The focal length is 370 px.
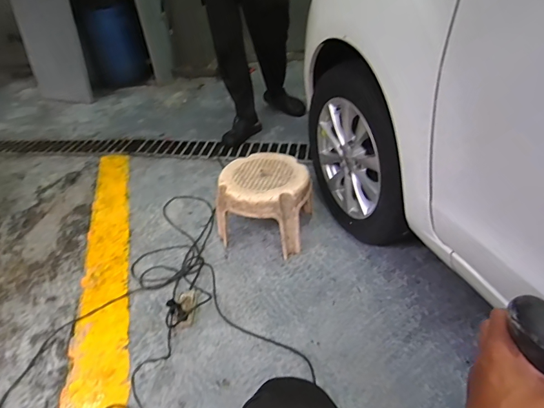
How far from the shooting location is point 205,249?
4.542 feet

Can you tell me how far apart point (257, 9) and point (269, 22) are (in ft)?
0.301

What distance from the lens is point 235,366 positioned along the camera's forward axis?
101.2 centimetres

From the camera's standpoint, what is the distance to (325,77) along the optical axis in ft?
4.143

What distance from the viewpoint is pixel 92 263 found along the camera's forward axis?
139.3cm

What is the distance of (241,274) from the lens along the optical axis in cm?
128.9

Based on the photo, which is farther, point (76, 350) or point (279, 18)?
point (279, 18)

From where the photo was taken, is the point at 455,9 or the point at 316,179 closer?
the point at 455,9

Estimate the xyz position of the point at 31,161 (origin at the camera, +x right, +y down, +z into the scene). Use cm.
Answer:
(-145.5, -25.9, 222.1)

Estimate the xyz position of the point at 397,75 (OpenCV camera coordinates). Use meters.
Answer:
(0.290, -0.296, 0.861)

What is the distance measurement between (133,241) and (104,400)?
0.653 metres

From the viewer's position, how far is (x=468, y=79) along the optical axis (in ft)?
2.194

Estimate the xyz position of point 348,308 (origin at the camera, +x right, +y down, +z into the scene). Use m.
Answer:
(0.234, 0.323, 1.143)

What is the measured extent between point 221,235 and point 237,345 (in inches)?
17.01

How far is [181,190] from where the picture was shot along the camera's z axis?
1.786m

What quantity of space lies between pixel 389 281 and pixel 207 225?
73.6cm

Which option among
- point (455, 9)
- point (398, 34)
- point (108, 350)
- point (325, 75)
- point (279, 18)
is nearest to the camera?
point (455, 9)

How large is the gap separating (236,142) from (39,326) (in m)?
1.286

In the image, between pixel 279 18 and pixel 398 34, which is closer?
pixel 398 34

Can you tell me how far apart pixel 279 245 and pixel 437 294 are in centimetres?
55.0

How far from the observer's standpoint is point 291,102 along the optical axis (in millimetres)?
2312

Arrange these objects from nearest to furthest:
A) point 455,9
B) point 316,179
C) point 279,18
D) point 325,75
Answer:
point 455,9 < point 325,75 < point 316,179 < point 279,18

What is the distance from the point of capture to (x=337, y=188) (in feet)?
4.783
